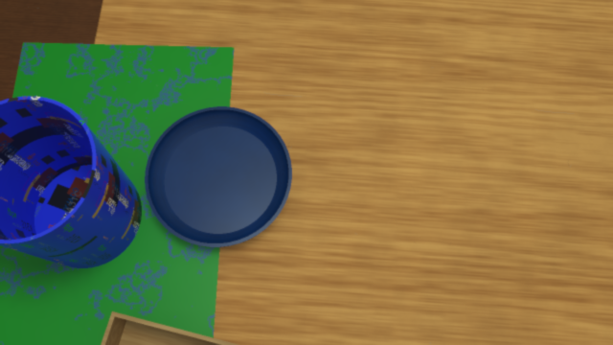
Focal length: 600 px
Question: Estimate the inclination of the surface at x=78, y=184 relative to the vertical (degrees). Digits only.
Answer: 90

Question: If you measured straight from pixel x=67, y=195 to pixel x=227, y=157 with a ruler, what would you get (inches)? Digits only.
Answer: 7

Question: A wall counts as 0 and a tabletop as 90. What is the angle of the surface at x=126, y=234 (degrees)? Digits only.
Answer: 2

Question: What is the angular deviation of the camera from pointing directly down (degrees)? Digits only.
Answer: 18

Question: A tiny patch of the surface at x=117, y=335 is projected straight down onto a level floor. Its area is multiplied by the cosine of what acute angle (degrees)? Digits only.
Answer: 89

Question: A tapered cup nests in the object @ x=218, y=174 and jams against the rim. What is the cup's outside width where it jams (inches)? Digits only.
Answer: 6

